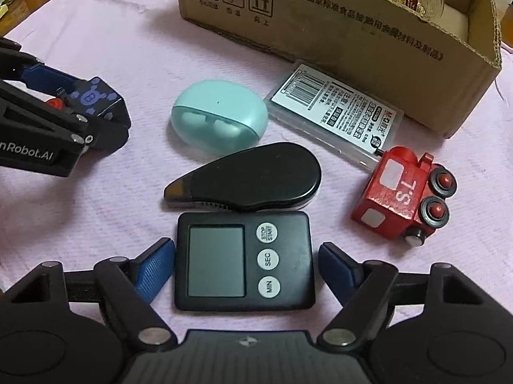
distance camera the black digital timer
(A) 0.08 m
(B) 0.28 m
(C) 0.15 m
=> (C)
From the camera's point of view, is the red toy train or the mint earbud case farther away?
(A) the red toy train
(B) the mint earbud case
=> (B)
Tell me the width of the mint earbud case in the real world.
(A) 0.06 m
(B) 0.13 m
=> (A)
